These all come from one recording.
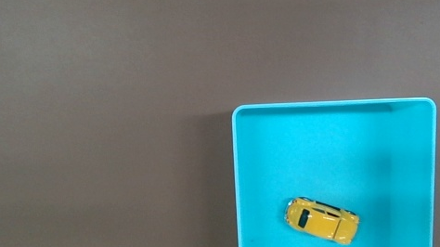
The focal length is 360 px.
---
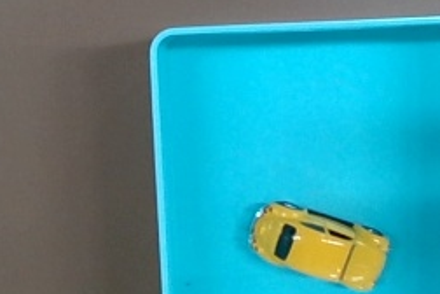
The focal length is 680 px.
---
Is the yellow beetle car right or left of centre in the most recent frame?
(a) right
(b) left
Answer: (a)
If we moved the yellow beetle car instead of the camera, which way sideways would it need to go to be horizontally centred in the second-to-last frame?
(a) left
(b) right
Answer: (a)
